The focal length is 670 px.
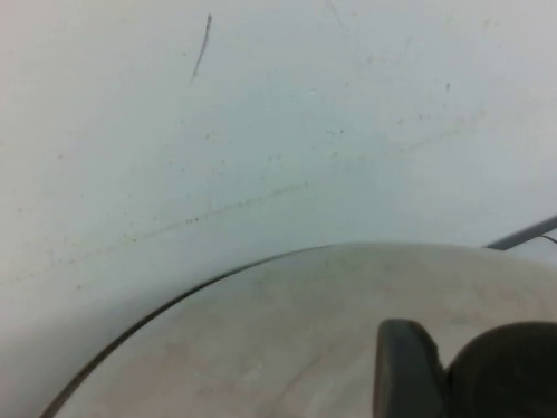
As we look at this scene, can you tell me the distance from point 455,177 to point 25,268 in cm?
24.6

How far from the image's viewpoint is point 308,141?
0.32 metres

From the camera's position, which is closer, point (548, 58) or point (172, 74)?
point (172, 74)

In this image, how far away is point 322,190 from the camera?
35.1 centimetres

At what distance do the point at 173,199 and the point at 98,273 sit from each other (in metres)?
0.05

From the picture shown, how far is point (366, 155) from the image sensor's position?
0.35m

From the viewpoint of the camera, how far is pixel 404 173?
1.237ft

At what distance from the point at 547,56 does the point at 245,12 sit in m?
0.19

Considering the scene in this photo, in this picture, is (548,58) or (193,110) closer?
(193,110)

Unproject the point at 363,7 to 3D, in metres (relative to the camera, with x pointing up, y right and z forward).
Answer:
(0.086, 0.036, 0.290)

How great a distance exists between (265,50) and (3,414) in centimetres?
21.9

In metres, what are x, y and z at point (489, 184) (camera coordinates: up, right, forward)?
(0.015, 0.131, 0.425)

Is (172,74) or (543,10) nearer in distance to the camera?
(172,74)

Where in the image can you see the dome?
(242, 363)

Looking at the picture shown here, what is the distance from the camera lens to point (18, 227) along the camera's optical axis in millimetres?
273

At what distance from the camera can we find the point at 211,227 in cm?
32.5

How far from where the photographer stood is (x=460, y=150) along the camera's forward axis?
1.275 feet

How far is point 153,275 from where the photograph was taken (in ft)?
1.07
